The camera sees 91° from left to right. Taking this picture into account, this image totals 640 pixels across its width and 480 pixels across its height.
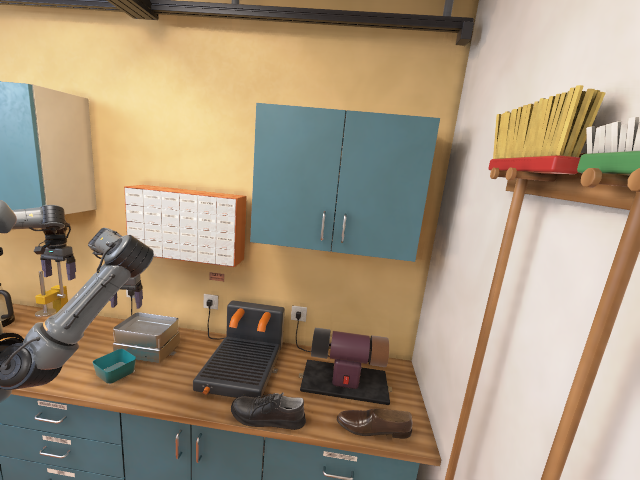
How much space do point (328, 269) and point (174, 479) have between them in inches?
44.35

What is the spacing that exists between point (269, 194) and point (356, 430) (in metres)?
0.984

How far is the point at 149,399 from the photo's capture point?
4.174 feet

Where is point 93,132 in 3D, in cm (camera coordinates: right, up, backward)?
(-116.1, 55.1, -160.1)

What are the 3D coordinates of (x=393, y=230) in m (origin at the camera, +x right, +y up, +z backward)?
(0.296, 0.038, -1.257)

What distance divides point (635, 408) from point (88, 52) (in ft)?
7.286

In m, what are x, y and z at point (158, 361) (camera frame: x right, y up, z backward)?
(-0.767, -0.577, -1.483)

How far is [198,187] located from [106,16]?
877 millimetres

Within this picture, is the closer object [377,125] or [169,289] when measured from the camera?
[377,125]

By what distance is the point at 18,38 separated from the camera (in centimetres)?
153.3

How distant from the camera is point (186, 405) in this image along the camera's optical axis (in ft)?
4.135

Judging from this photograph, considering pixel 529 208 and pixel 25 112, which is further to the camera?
pixel 25 112

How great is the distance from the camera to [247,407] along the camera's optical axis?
1212mm

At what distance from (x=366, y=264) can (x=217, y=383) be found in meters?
0.876

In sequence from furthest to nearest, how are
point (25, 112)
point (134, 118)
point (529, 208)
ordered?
point (134, 118) → point (25, 112) → point (529, 208)

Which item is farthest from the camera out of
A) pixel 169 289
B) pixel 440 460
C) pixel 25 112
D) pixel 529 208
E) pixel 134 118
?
pixel 169 289

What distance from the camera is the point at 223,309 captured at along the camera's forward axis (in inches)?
69.14

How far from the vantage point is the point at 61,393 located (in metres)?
1.259

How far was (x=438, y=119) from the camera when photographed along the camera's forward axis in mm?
1147

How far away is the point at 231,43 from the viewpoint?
4.719ft

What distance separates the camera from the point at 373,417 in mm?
1204

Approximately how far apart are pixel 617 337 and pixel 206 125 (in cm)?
162.8

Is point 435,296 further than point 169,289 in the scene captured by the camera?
No
